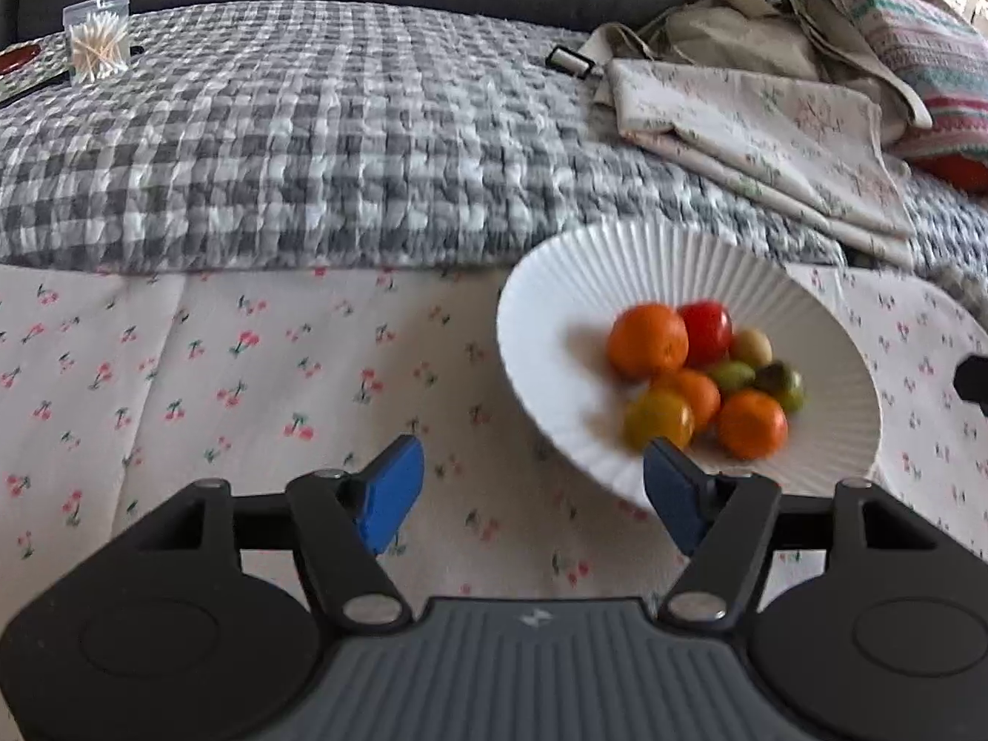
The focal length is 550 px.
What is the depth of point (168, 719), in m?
0.035
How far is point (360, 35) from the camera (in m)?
0.527
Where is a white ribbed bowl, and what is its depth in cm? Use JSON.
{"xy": [823, 449], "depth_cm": 25.0}
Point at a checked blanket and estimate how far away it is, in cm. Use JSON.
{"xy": [281, 153], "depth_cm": 31.1}
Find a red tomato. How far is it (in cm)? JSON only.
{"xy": [706, 329], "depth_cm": 29.5}
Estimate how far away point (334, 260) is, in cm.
31.0
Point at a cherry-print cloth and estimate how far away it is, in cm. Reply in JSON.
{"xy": [209, 373], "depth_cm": 24.9}
